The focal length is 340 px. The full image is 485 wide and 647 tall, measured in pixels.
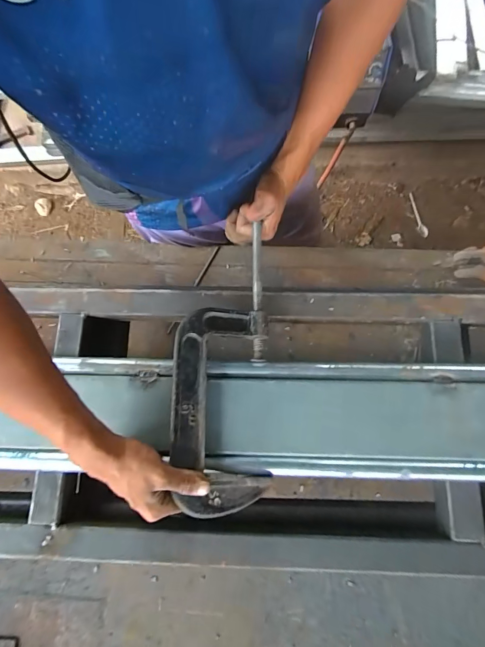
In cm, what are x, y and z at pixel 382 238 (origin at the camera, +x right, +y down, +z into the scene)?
(58.5, -35.5, 141.4)

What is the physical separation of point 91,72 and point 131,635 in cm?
69.5

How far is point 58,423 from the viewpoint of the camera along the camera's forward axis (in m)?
0.313

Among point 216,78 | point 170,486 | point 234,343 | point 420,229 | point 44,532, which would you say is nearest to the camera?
point 216,78

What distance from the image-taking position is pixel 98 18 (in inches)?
6.69

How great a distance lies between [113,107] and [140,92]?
1.05 inches

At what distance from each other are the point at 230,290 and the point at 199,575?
0.445 m

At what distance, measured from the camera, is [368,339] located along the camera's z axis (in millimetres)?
602

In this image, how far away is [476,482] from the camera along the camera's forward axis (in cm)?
41.3

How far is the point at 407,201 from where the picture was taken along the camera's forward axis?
144.2cm

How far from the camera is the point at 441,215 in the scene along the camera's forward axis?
4.664 feet

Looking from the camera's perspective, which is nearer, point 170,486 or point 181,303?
point 170,486

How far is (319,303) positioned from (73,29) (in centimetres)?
37.8

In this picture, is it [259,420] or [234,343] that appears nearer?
[259,420]

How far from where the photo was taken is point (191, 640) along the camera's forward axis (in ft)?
1.675

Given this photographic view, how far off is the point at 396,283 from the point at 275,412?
348 mm

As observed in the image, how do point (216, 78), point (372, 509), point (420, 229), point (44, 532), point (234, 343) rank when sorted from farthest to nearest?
point (420, 229), point (234, 343), point (372, 509), point (44, 532), point (216, 78)

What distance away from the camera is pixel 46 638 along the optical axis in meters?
0.509

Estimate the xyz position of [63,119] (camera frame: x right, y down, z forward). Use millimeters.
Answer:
(-120, -137, 228)

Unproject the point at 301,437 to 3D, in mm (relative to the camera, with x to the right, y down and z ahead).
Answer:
(75, 144, 428)

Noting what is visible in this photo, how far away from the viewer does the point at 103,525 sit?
0.424 metres

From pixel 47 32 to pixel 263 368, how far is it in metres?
0.358

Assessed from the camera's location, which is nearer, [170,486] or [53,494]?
[170,486]
